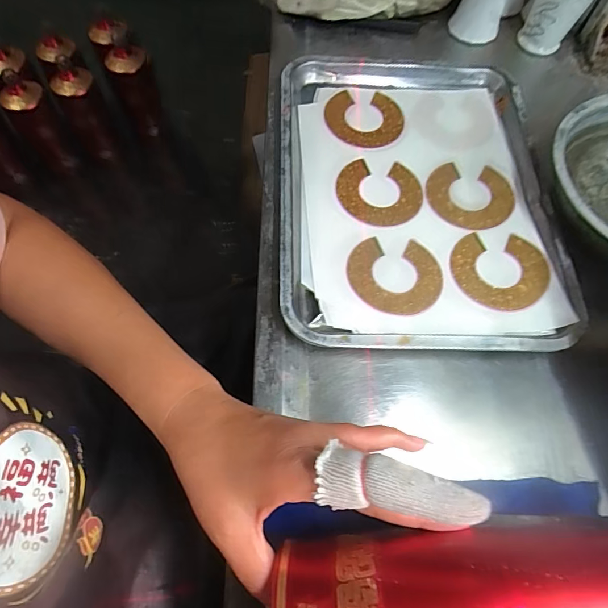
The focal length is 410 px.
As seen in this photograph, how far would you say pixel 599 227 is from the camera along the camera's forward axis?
0.38 m

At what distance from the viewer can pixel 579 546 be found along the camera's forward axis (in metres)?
0.19

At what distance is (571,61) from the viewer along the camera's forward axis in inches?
22.51

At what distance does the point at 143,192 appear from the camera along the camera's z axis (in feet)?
3.08

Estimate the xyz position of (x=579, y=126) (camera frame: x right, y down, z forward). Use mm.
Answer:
(272, -171, 455)

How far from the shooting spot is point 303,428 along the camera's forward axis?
211mm

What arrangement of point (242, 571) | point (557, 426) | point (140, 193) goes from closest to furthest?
point (242, 571) → point (557, 426) → point (140, 193)

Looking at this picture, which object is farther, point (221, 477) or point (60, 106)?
point (60, 106)

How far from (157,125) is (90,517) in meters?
0.90

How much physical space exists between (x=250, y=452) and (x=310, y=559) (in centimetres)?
6.6

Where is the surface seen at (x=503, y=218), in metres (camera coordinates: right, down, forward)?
(0.191, -0.079, 0.429)

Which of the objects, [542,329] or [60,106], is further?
[60,106]

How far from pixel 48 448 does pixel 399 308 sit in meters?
0.28

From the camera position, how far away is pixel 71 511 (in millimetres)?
239

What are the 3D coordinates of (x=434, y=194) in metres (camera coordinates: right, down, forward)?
(0.128, -0.105, 0.440)

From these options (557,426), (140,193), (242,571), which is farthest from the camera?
(140,193)

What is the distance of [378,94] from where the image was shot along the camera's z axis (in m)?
0.50

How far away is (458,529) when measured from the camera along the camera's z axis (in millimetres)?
201

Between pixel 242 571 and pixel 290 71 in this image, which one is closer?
pixel 242 571

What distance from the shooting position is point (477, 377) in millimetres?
352

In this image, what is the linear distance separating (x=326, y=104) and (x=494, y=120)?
18.4 centimetres

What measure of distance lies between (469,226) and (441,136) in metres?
0.12

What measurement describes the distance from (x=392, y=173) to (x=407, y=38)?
248 millimetres
